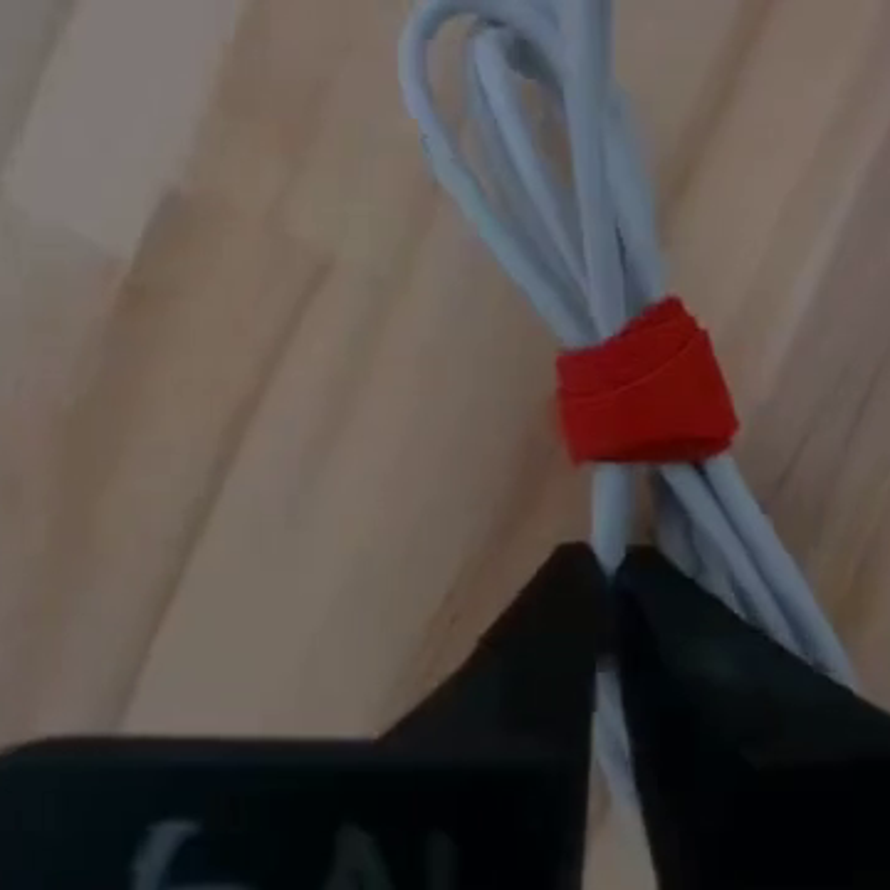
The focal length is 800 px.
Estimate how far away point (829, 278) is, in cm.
11.3
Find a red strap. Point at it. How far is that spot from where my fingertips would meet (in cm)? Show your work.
Where the fingertips would meet: pixel (616, 592), depth ≈ 11.0 cm
Red strap: pixel (644, 391), depth ≈ 9.5 cm
Ahead = object depth - fingertip depth = 9.5 - 11.0 = -1.5 cm
Right of the fingertips ≈ 0.2 cm
Down from the fingertips ≈ -2.6 cm
Straight-line distance = √(ahead² + right² + down²) = √((-1.5)² + 0.2² + (-2.6)²) = 3.0 cm
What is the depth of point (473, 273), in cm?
11.3
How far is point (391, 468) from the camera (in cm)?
11.3
